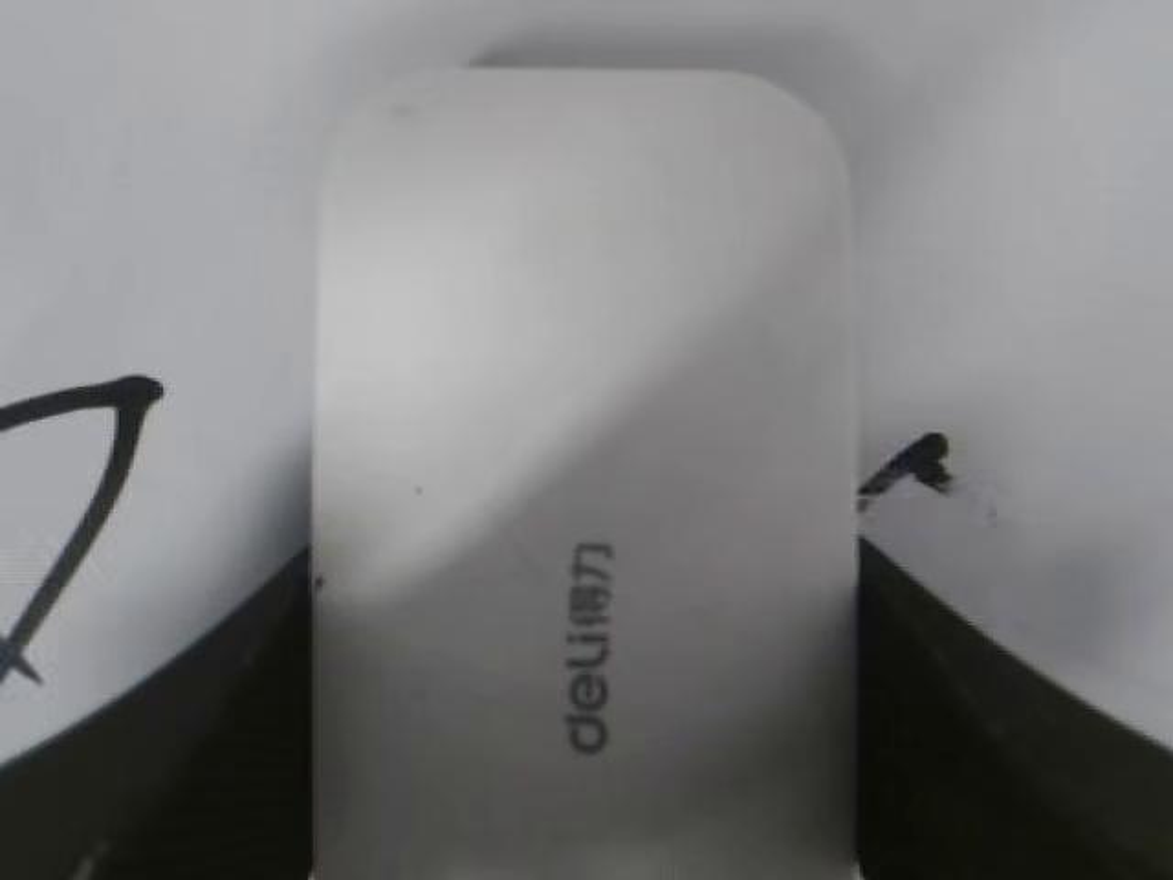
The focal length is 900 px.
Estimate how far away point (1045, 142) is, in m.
0.139
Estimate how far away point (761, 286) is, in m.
0.102
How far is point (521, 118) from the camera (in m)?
0.102
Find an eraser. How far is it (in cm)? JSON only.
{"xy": [583, 459], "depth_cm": 10.0}
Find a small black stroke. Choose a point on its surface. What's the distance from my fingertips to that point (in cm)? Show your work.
Where the fingertips would meet: pixel (581, 595), depth ≈ 12.1 cm
Small black stroke: pixel (911, 459), depth ≈ 13.9 cm
Forward = object depth - fingertip depth = 13.9 - 12.1 = 1.8 cm
Right of the fingertips ≈ 5.1 cm
Down from the fingertips ≈ -1.7 cm
Distance = sqrt(forward^2 + right^2 + down^2) = sqrt(1.8^2 + 5.1^2 + (-1.7)^2) = 5.7 cm
